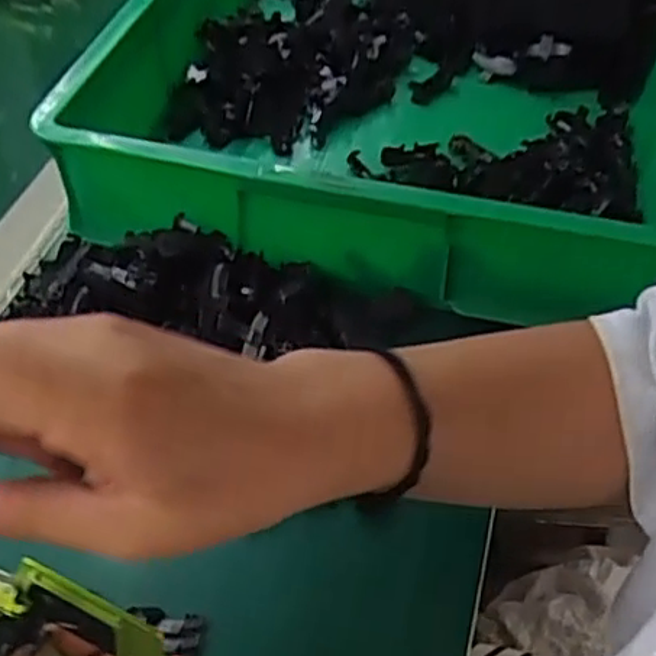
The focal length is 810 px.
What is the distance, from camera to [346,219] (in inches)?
17.50

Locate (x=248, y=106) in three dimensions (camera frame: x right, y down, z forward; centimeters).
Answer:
(-5.6, -14.8, 59.0)

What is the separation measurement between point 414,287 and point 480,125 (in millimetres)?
214

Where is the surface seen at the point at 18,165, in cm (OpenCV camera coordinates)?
(-21.7, -10.9, 58.0)

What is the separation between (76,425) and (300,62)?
48.4 cm

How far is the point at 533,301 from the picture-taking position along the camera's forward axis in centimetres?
46.7

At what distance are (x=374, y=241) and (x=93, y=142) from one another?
0.522ft

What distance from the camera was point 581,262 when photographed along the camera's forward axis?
435 mm

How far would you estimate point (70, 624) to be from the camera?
257 mm

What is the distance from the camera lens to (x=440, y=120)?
0.63 m

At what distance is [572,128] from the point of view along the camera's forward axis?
606 mm

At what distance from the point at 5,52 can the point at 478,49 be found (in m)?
0.43

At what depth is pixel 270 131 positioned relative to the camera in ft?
1.98

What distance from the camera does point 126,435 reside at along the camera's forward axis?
0.20 metres

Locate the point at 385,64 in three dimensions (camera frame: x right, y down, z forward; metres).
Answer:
(0.042, -0.193, 0.656)

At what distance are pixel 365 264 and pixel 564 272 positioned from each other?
0.11 m

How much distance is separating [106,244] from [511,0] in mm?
413

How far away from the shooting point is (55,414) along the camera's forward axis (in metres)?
0.19
